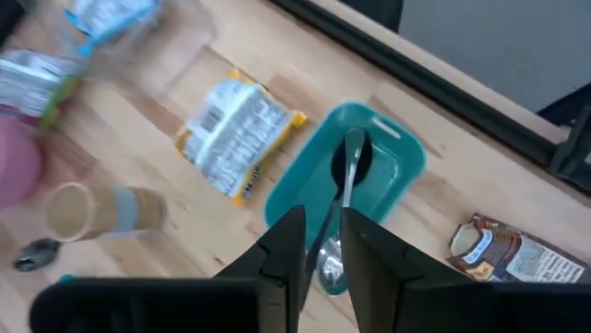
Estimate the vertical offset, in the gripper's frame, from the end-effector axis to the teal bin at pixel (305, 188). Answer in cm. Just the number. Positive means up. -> -8.7
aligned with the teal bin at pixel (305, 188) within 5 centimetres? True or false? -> false
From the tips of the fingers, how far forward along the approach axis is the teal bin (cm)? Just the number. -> 22.0
